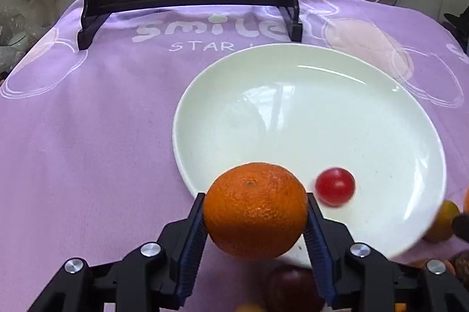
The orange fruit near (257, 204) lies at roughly 9.7 cm from the camera.
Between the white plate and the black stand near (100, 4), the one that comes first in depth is the white plate.
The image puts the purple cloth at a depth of 19.8 cm.
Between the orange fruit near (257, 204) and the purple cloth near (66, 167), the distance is 20.2 cm.
